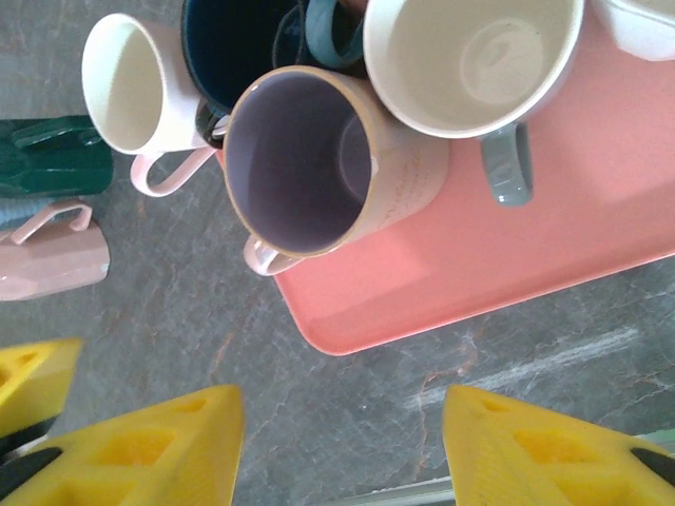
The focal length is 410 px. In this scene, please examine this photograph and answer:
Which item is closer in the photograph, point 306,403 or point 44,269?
point 306,403

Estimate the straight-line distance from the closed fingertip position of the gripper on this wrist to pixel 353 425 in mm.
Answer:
296

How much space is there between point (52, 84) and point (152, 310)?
28.5 centimetres

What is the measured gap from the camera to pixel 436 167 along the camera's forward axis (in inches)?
9.38

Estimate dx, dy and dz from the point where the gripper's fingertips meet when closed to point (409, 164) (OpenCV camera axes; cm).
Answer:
(3.2, -7.6, 10.4)

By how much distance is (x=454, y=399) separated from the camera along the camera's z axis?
0.09 m

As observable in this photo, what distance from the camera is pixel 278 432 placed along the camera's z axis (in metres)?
0.41

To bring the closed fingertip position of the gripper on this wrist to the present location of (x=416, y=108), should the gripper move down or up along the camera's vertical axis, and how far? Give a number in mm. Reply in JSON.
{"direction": "up", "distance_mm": 98}

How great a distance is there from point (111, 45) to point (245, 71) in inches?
3.33

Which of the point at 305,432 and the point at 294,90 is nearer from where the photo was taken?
the point at 294,90

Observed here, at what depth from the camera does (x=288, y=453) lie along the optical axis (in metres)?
0.41

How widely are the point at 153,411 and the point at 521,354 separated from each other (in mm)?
256

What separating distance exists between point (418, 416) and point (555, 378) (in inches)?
4.34

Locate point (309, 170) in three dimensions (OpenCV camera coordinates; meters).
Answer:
(-0.021, -0.051, 0.266)

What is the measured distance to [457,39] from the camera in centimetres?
23.7

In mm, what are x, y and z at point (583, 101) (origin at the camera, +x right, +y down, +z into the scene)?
(132, -81, 224)

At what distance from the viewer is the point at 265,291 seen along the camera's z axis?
0.38m

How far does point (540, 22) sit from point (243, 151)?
0.18 m

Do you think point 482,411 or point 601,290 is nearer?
point 482,411

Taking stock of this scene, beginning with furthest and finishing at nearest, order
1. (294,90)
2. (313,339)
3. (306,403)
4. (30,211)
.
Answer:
(30,211) > (306,403) > (313,339) > (294,90)

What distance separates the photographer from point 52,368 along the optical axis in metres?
0.18

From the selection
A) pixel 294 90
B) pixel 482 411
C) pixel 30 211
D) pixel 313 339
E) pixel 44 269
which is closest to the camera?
pixel 482 411

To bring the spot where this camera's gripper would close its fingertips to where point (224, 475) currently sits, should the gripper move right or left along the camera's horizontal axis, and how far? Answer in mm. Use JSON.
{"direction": "left", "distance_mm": 23}

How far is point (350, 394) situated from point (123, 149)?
259 mm

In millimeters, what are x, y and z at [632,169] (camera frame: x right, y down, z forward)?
(157, -43, 220)

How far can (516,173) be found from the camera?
0.554ft

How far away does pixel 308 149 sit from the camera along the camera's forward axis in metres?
0.26
